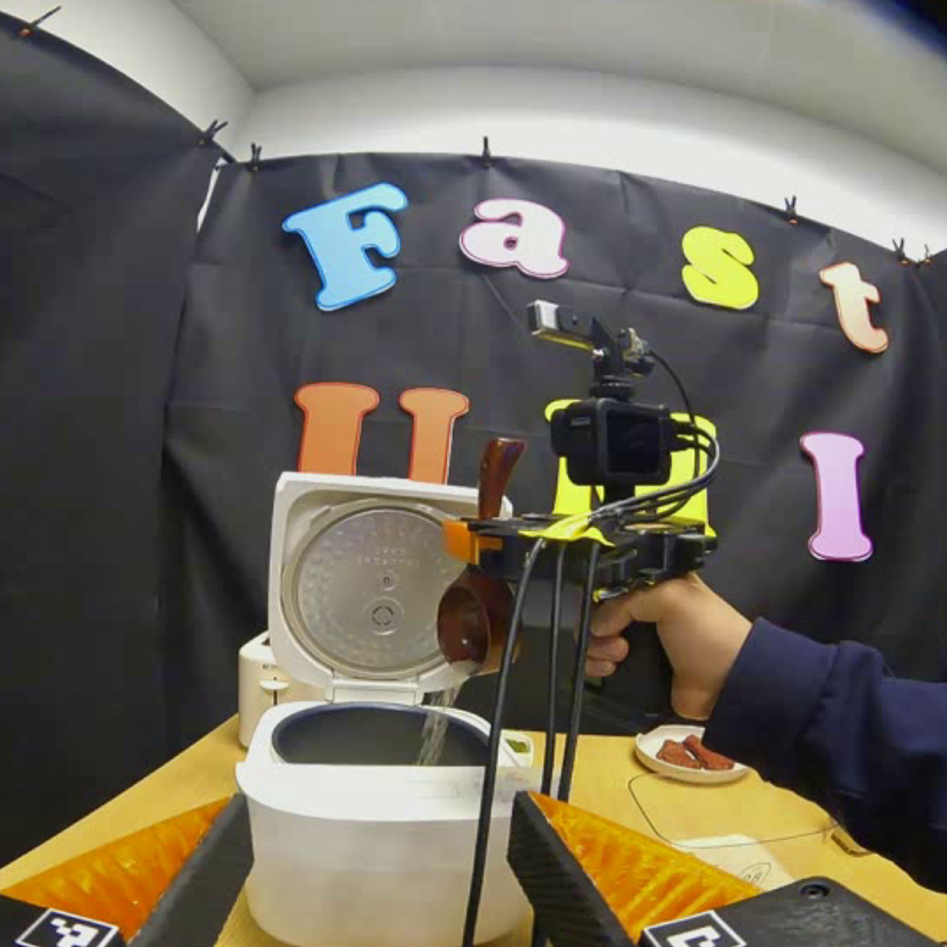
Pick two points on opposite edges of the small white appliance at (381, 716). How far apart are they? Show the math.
Real size ≈ 20.2 cm
Opposite edges: (267, 704), (490, 729)
Apparent size = √((490 − 267)² + (729 − 704)²) = 224 px
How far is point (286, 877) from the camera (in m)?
0.27
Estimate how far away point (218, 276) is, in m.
0.93
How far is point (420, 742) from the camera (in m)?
0.51
